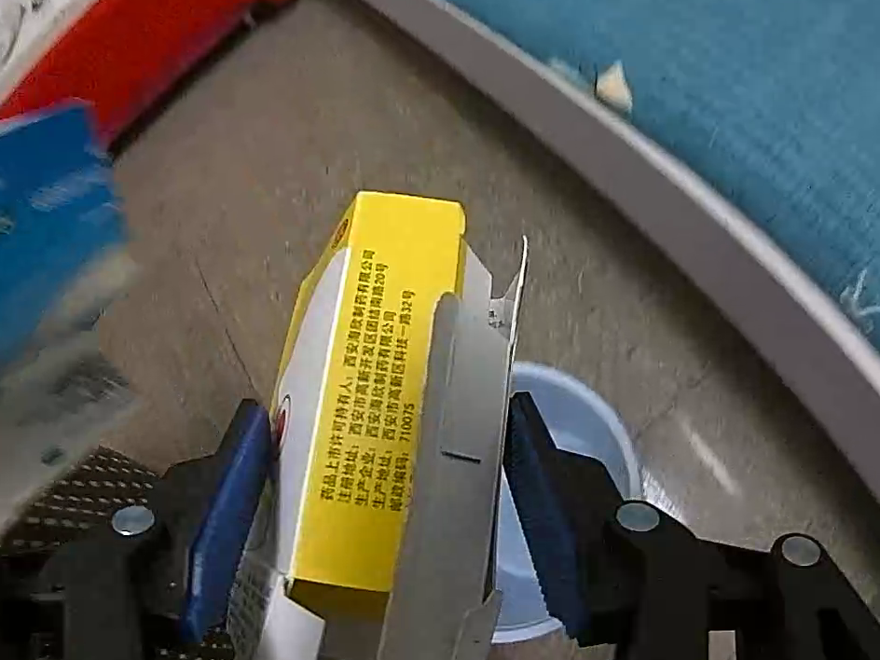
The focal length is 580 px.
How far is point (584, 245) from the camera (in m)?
0.774
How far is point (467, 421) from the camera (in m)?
0.096
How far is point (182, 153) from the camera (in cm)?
122.7
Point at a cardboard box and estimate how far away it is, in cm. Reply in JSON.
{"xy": [394, 368], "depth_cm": 9.8}
